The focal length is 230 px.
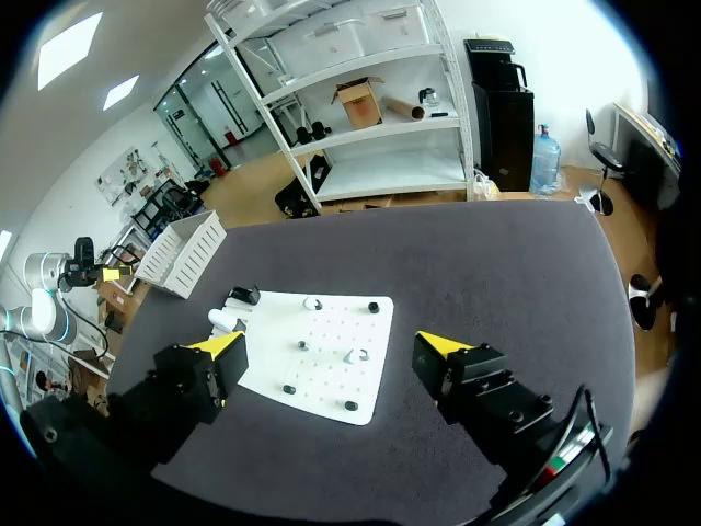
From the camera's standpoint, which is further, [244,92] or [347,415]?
[244,92]

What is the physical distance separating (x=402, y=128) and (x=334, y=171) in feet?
2.864

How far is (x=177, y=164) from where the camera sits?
143.97 inches

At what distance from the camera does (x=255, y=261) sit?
0.453m

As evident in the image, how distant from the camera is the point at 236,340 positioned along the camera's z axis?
95 mm

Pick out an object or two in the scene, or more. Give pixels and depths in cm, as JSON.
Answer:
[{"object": "board", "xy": [330, 382], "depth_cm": 23.9}, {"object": "case", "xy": [222, 321], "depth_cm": 30.8}]

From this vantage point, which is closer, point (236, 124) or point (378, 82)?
point (378, 82)

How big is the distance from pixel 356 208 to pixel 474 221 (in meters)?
1.357

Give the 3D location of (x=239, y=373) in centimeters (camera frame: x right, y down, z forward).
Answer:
(-4.6, 5.5, 9.2)

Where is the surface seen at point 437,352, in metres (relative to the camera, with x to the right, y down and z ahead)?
(0.039, 0.038, 0.079)

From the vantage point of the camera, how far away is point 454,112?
1010mm

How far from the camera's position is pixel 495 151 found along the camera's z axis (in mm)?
1107

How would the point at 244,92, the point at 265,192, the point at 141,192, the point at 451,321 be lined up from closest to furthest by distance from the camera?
the point at 451,321 < the point at 265,192 < the point at 244,92 < the point at 141,192

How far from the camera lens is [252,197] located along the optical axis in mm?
2633

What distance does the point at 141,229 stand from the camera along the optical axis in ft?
9.441

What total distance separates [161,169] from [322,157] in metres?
3.652

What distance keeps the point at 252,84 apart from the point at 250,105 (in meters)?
2.509

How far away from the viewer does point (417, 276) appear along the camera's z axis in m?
0.296
